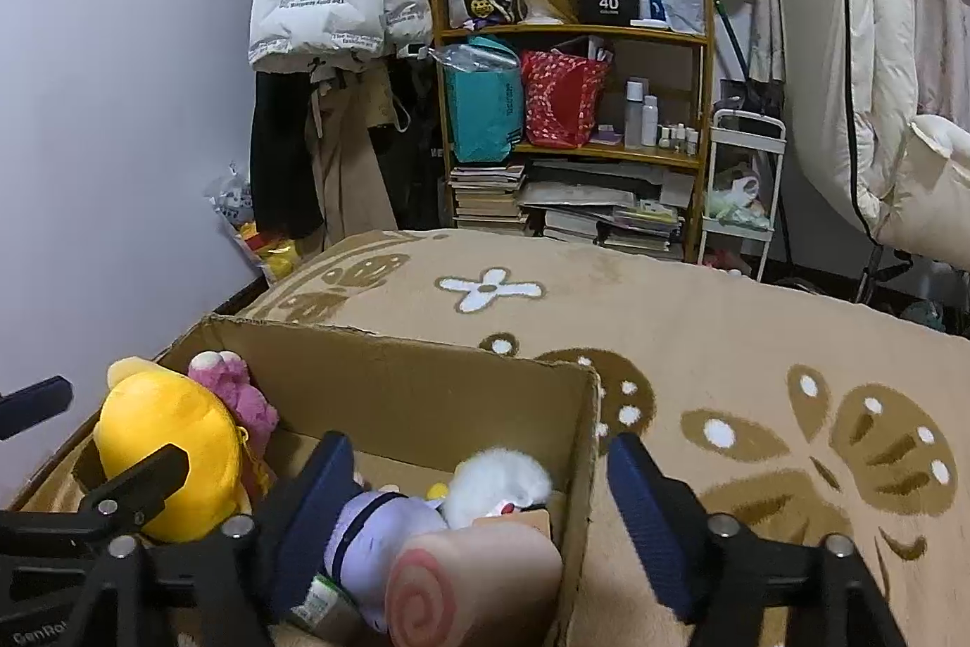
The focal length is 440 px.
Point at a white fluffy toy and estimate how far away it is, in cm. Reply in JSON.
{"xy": [497, 485], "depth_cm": 21.6}
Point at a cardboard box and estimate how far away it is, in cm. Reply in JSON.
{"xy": [426, 379], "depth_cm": 22.3}
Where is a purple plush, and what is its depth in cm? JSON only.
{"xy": [377, 527], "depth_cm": 19.4}
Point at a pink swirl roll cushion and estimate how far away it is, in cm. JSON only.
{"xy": [476, 591], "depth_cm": 13.2}
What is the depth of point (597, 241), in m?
1.182
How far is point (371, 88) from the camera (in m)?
1.011
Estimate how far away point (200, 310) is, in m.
1.105
